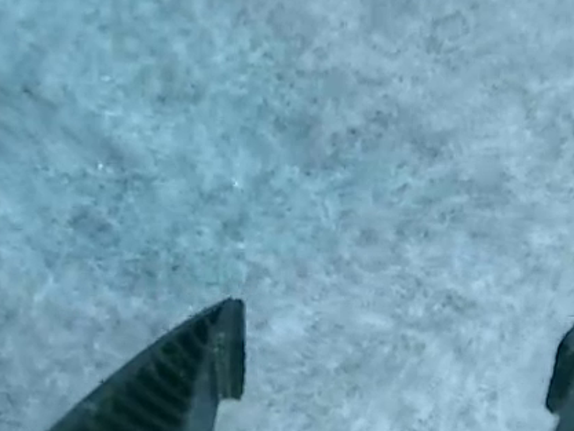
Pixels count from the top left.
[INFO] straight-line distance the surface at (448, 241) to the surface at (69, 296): 79 mm.
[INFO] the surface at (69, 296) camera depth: 127 mm.
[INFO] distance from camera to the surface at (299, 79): 125 mm.
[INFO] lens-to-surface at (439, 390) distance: 135 mm.
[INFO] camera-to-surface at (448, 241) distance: 131 mm.
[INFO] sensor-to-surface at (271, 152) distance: 127 mm.
